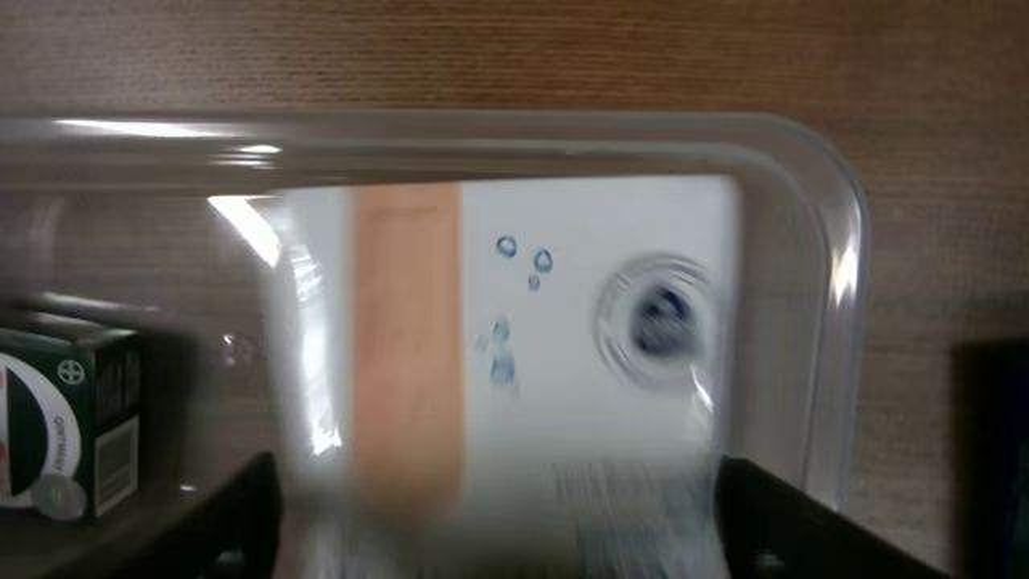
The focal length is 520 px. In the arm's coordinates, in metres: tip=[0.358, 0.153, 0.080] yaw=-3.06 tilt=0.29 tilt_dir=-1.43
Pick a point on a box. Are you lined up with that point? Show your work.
Box: pixel (69, 359)
Spot straight below the gripper: (515, 349)
Offset right in the image: about -0.141 m
Offset up in the image: about 0.003 m
Image right, in the arm's axes = (cos(yaw), sin(yaw)) = (cos(-3.06), sin(-3.06)) = (-0.997, -0.082)
Image up, in the arm's axes = (-sin(yaw), cos(yaw)) = (0.082, -0.997)
Move = offset right * image right + offset up * image up = -0.141 * (-0.997, -0.082) + 0.003 * (0.082, -0.997) = (0.141, 0.009) m
New position = tip + move = (0.358, 0.153) + (0.141, 0.009) = (0.499, 0.162) m
Distance to move = sqrt(0.141^2 + 0.009^2) = 0.141 m
Lined up (within 0.02 m)? 0.141 >= 0.02, so no
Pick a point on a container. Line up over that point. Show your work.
Container: pixel (122, 254)
Spot straight below the gripper: (515, 349)
Offset right in the image: about -0.144 m
Offset up in the image: about 0.034 m
Image right, in the arm's axes = (cos(yaw), sin(yaw)) = (cos(-3.06), sin(-3.06)) = (-0.997, -0.082)
Image up, in the arm's axes = (-sin(yaw), cos(yaw)) = (0.082, -0.997)
Move = offset right * image right + offset up * image up = -0.144 * (-0.997, -0.082) + 0.034 * (0.082, -0.997) = (0.146, -0.022) m
New position = tip + move = (0.358, 0.153) + (0.146, -0.022) = (0.504, 0.131) m
Distance to move = sqrt(0.146^2 + (-0.022)^2) = 0.148 m
Already lined up (within 0.02 m)? 0.148 >= 0.02, so no
